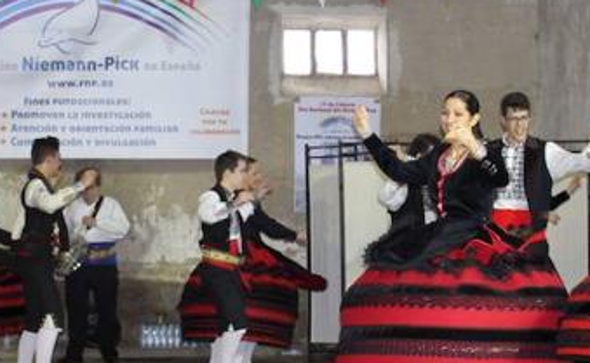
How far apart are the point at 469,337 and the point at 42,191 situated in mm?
3657

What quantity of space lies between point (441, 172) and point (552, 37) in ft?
21.7

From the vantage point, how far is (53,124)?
37.1 ft

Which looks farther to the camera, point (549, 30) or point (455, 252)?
point (549, 30)

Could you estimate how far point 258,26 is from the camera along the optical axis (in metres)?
11.8

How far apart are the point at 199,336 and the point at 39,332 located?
52.9 inches

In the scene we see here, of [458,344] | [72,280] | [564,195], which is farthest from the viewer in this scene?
[72,280]

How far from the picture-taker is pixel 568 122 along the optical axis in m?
11.3

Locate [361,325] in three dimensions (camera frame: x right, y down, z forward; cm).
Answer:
(25, 55, 522)

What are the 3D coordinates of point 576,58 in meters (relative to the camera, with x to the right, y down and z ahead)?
(2.28, -1.00, 11.11)

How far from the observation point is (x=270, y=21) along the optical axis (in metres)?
11.8

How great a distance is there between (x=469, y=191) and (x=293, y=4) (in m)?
6.72

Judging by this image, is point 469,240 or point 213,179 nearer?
point 469,240

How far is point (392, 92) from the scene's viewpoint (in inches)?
468

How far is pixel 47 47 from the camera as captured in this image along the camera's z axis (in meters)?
11.3

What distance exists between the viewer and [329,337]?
10.6 m

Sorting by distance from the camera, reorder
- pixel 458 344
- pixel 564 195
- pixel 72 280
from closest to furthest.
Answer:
pixel 458 344, pixel 564 195, pixel 72 280

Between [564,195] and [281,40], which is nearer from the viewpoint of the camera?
[564,195]

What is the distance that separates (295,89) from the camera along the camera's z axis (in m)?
11.8

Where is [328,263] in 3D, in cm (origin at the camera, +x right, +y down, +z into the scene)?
(26, 63, 1057)

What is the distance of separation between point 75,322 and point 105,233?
736 mm

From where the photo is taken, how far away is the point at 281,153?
1173 cm

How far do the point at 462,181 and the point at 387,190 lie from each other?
233 centimetres
